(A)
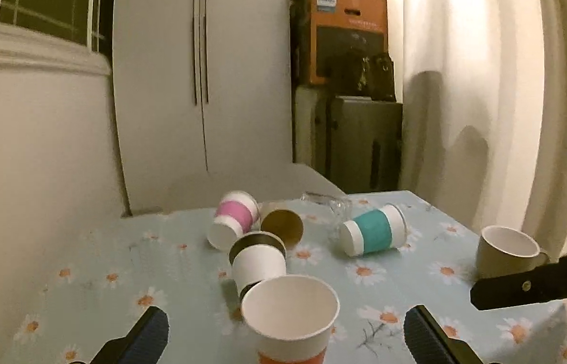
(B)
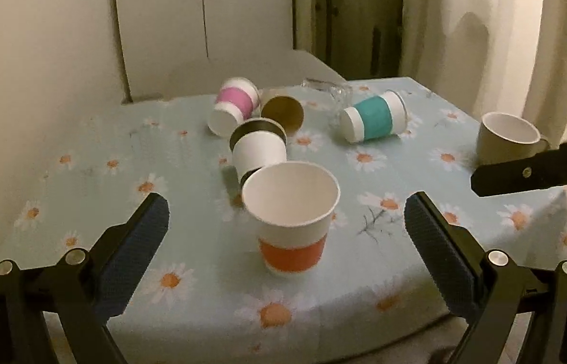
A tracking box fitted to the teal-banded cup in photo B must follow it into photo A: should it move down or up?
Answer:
Down
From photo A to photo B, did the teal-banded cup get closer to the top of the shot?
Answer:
Yes
